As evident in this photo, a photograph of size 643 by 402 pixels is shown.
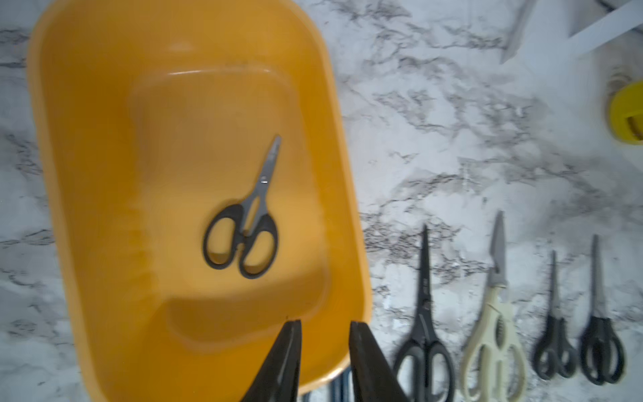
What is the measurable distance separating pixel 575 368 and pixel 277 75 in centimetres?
45.9

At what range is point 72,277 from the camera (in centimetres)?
11.5

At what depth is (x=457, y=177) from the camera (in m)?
0.252

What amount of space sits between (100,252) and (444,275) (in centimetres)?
28.9

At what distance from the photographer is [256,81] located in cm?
20.3

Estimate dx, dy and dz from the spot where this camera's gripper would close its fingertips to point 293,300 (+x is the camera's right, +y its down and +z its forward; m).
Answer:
(-0.028, 0.030, 0.107)

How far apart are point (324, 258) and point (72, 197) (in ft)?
0.562

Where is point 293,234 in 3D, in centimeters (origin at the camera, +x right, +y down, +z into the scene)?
(-2.8, 2.5, 20.4)

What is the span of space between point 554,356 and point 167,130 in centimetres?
46.1

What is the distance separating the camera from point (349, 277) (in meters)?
0.179

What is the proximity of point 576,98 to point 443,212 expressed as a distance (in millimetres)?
244

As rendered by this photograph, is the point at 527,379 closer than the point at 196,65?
No

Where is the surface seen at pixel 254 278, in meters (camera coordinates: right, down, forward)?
(-0.060, 0.058, 0.190)

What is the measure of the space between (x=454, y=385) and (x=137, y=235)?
1.038 ft

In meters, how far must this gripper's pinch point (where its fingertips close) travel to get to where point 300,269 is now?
0.112

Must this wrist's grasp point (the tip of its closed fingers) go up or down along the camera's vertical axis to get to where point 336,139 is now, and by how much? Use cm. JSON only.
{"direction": "up", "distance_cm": 9.2}

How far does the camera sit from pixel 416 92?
24.5 cm

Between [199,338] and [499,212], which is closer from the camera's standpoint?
[199,338]

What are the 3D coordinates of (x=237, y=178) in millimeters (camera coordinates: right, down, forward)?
(-75, -21, 194)

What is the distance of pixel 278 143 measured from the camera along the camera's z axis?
0.664ft

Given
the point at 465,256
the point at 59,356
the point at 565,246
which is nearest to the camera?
the point at 59,356

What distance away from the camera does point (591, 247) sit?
0.969 feet

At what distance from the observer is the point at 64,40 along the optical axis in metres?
0.125

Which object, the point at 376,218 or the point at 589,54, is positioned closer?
the point at 376,218

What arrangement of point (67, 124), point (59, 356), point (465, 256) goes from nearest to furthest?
point (67, 124), point (59, 356), point (465, 256)

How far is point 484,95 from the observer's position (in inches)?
10.45

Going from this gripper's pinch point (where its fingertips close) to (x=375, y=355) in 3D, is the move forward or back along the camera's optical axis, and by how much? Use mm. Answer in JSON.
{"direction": "back", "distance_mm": 24}
